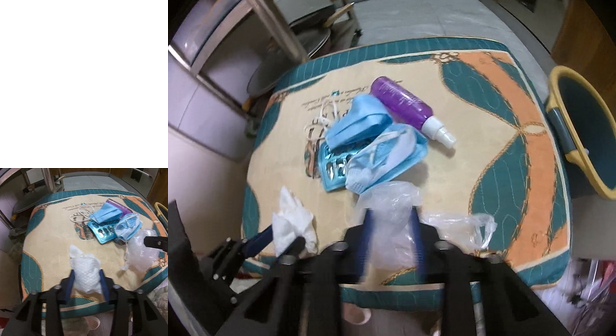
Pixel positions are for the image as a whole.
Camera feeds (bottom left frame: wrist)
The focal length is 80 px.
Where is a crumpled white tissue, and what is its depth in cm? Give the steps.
Pixel: (84, 266)
Endpoints: (74, 270), (100, 268)
Apparent size = sqrt((100 - 74)^2 + (270 - 268)^2) = 26 px
True size ≈ 4.1 cm
Distance = focal length * true size / apparent size = 80 * 4.1 / 26 = 12.6 cm
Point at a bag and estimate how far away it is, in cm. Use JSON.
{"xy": [141, 253], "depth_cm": 12.1}
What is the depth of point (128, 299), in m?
0.06
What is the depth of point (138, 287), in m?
0.13
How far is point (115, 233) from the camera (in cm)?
17.1
